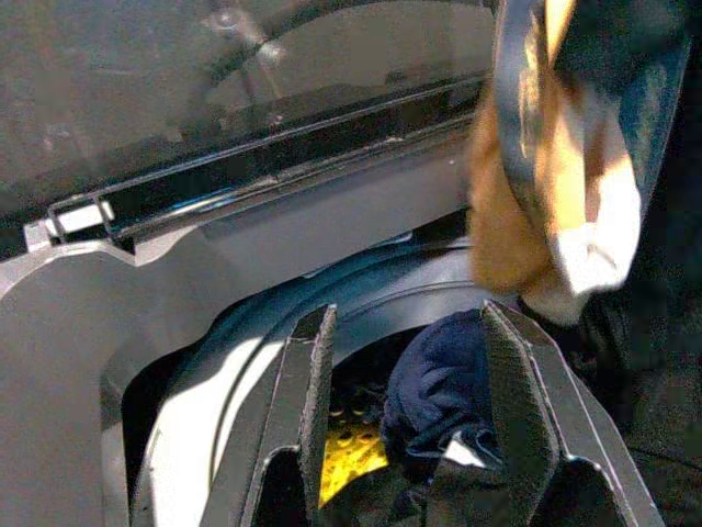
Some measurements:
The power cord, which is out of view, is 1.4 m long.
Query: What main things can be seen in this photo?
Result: Gripper jaws, top-loading machine, lid, fabrics
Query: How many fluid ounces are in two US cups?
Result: Two US cups contain 16 US fluid ounces.
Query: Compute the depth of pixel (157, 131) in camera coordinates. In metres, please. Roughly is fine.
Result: around 0.28 m
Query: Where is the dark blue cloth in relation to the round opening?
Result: Inside it
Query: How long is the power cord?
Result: The power cord is 1.4 m long.
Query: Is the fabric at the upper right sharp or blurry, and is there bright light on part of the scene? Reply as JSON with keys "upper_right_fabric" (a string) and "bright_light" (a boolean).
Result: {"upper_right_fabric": "blurry", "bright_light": true}
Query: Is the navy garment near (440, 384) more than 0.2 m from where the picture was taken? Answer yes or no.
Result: yes
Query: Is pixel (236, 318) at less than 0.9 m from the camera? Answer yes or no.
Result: yes
